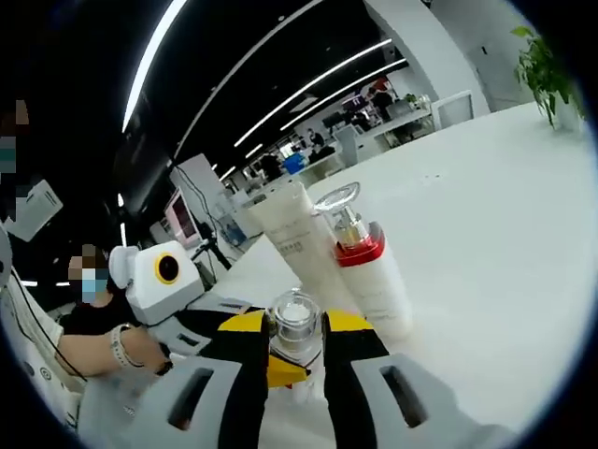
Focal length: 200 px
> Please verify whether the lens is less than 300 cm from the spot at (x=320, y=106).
No.
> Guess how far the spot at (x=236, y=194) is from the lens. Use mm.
3769 mm from the camera.
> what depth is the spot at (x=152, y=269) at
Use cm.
Depth: 13.1 cm.
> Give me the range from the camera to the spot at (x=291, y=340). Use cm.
Depth: 10.0 cm.
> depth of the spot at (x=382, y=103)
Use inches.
Close to 125.9 in.
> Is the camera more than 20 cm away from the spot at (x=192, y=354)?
No.
